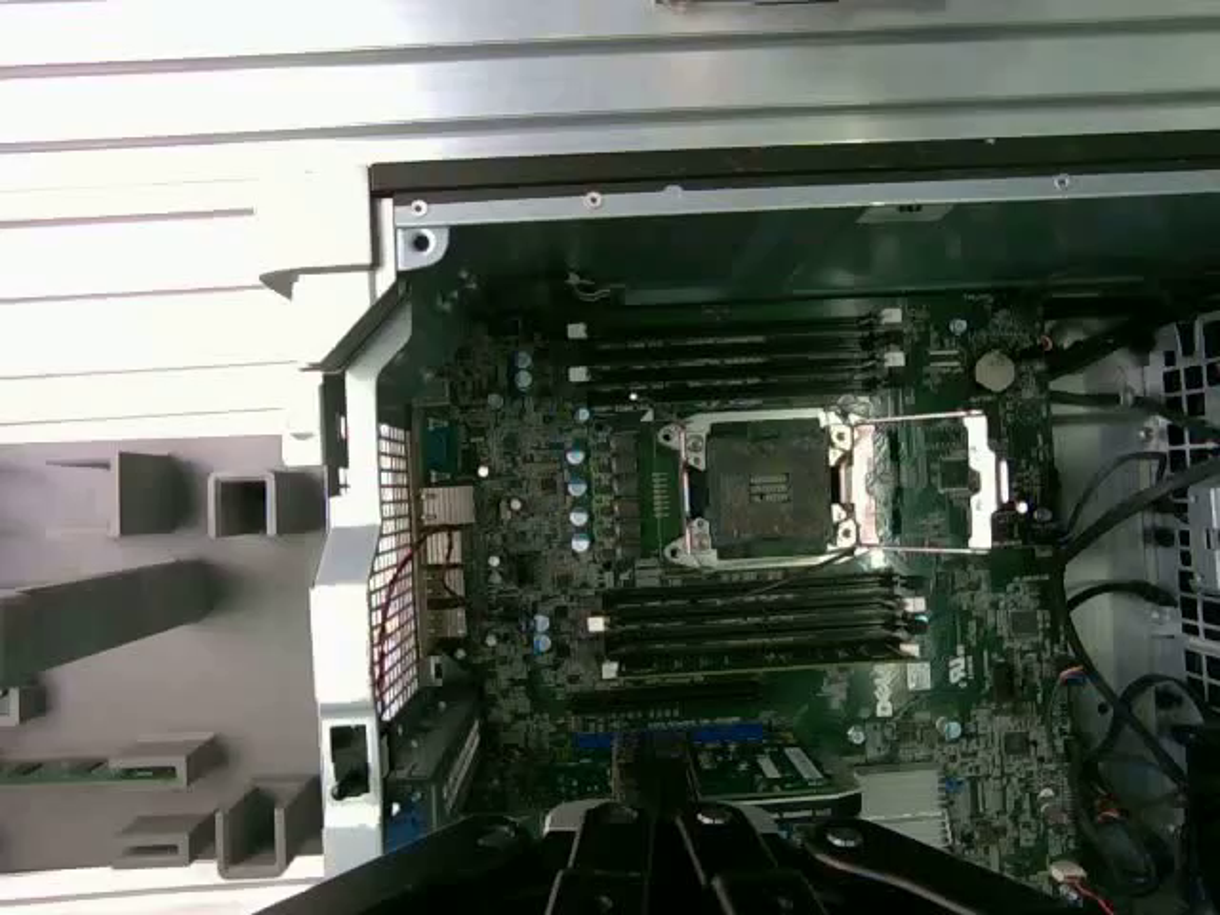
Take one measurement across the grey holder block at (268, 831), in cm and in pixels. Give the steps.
Physical size ≈ 4.4 cm
Edges: (268, 780), (268, 877)
Size in pixels = 877 − 780 = 97 px
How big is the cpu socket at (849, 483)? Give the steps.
Physical size ≈ 13.9 cm
Edges: (683, 494), (1004, 473)
Size in pixels = √((1004 − 683)² + (494 − 473)²) = 322 px
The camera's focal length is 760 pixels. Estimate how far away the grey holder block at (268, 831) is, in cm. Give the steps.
Depth = focal length × physical size / size in pixels = 760 × 4.4 / 97 = 34.5 cm
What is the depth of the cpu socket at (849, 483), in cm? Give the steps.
Depth = focal length × physical size / size in pixels = 760 × 13.9 / 322 = 32.8 cm
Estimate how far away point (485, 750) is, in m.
0.358
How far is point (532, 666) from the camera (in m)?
0.360
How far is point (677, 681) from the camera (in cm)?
36.0
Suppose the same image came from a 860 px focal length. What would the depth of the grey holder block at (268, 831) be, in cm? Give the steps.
Depth = focal length × physical size / size in pixels = 860 × 4.4 / 97 = 39.0 cm
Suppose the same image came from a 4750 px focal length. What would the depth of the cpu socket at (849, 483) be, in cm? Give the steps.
Depth = focal length × physical size / size in pixels = 4750 × 13.9 / 322 = 205.0 cm
